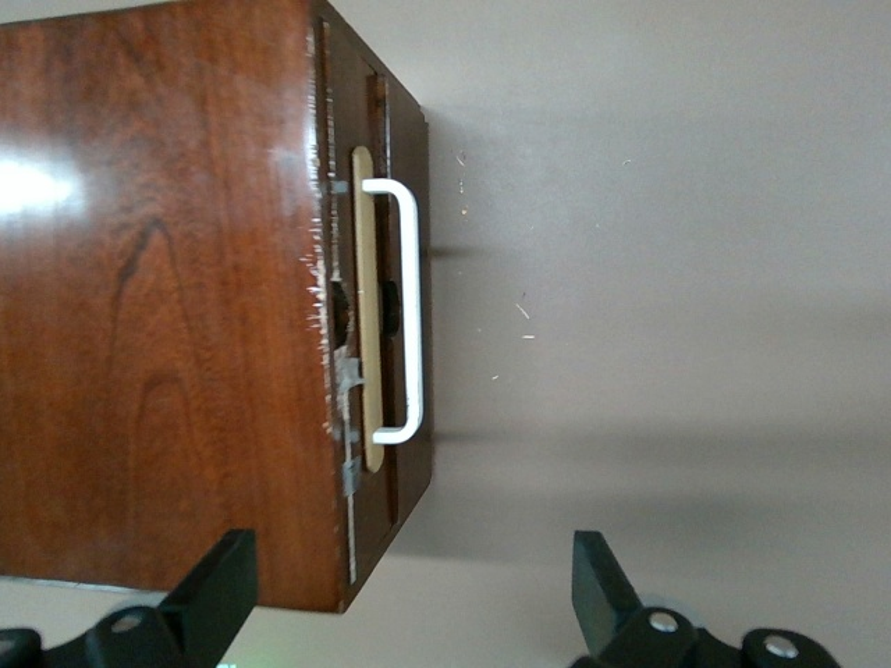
1. Right or left: which way to slide the gripper toward the white U-shaped bar handle?
Left
2. wrist camera: gripper needs up or down to point at the white U-shaped bar handle?
Up
3. camera to the white U-shaped bar handle distance pls
No need to be exact.
324 millimetres
